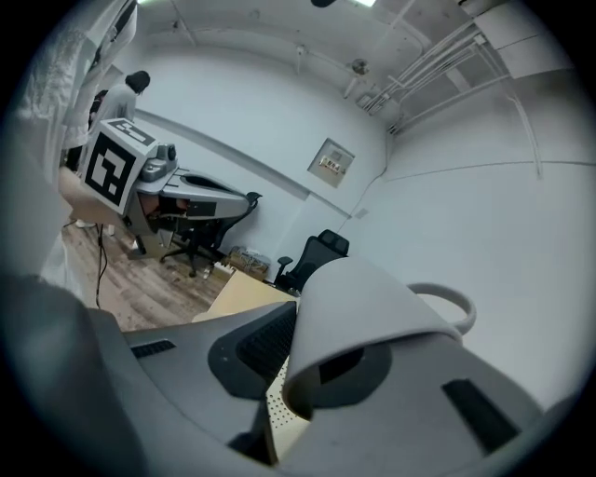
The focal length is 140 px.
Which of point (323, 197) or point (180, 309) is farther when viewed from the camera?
point (323, 197)

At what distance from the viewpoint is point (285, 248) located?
6.401 feet

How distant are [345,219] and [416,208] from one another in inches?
38.21

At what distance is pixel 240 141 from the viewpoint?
1.566m

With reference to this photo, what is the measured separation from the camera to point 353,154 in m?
1.708

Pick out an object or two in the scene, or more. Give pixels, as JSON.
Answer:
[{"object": "cup", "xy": [358, 313]}]

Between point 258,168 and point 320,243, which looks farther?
point 258,168

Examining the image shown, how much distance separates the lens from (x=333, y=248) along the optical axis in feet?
4.958

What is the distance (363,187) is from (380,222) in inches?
25.53

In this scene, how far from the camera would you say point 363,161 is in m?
1.734

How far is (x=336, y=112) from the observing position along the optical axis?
156.3 cm

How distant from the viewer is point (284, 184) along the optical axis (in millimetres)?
1816

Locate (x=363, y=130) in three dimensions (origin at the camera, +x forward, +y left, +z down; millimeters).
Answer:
(1643, -921, -1506)

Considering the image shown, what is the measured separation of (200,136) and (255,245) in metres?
1.811

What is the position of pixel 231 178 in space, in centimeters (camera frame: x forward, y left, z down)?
(172.9, 92.4, -78.1)

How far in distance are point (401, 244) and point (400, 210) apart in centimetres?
38.6

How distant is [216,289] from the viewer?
4.443 ft

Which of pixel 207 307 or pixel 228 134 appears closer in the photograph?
pixel 207 307
